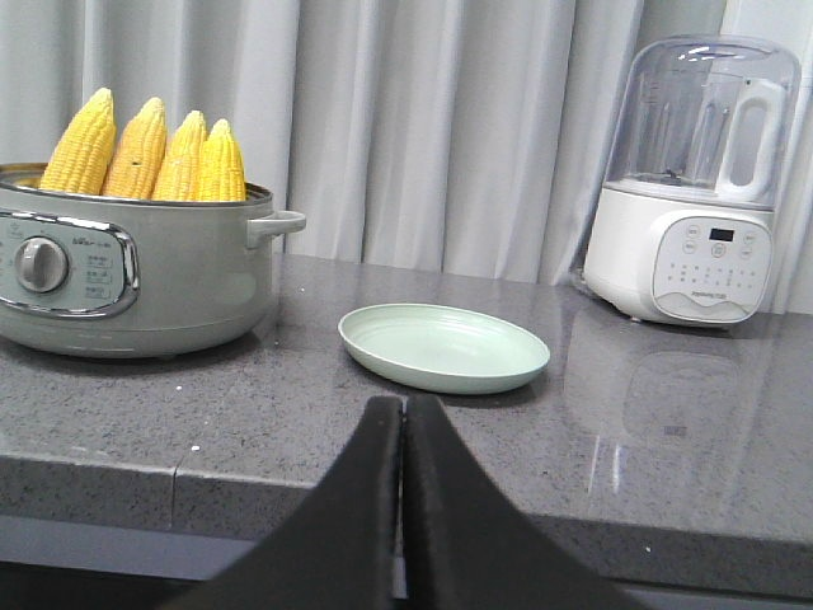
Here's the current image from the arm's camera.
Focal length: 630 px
fingertip advance needed to reach the pot at pixel column 108, row 276	33.2 centimetres
the pot at pixel column 108, row 276 lateral displacement from the jaws	21.1 centimetres left
